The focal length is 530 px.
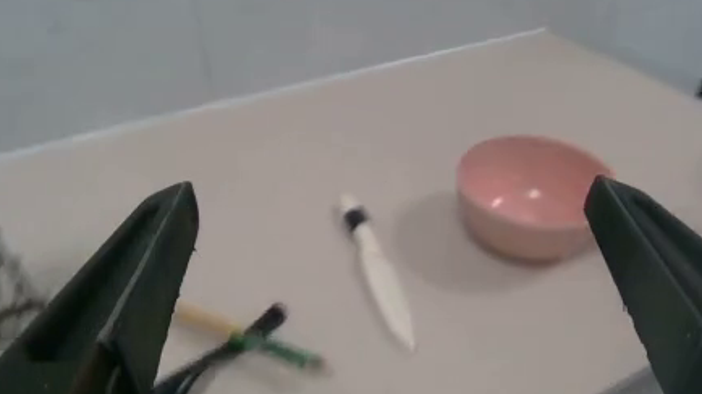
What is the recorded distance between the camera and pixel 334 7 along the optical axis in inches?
30.22

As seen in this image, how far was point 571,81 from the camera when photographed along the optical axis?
32.62 inches

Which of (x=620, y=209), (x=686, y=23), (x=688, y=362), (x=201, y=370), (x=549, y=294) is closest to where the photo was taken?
(x=688, y=362)

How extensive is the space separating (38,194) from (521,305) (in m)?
0.530

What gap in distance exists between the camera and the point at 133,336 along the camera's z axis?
0.088m

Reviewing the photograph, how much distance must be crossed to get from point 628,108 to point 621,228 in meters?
0.756

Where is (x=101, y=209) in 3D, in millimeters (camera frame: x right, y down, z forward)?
(-271, 14, 571)

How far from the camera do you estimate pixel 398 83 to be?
81.7 centimetres

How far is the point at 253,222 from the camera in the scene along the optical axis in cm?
55.0

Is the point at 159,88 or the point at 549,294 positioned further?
the point at 159,88

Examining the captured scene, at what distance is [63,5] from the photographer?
0.601m

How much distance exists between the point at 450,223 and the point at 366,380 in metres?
0.212

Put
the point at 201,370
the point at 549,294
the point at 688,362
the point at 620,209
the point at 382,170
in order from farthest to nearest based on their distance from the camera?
the point at 382,170 → the point at 549,294 → the point at 201,370 → the point at 620,209 → the point at 688,362

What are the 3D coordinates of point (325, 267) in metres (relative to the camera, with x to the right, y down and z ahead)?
(-0.024, 0.066, 0.494)

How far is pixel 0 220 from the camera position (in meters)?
0.556

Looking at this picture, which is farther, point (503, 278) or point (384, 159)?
point (384, 159)

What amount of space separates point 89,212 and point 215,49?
280mm

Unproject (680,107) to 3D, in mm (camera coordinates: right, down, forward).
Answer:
(479, -131, 767)

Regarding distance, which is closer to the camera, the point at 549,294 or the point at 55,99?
the point at 549,294

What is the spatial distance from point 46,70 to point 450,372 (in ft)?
1.868

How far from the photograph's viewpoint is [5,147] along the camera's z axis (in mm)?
653

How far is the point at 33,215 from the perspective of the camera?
561 mm

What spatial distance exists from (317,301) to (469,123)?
15.32 inches
